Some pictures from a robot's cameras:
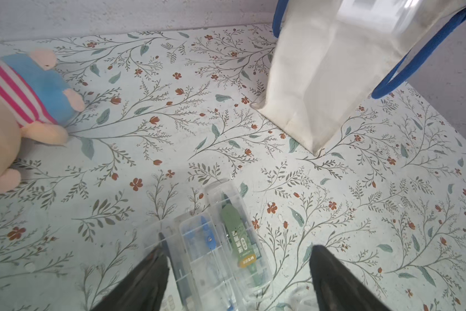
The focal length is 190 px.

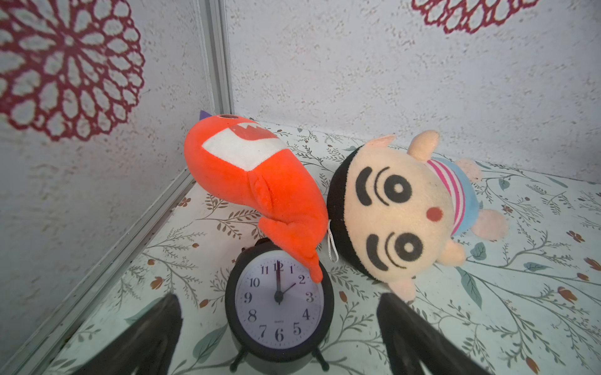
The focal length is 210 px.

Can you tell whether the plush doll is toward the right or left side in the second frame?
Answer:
right
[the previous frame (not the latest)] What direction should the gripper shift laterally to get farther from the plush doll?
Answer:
right
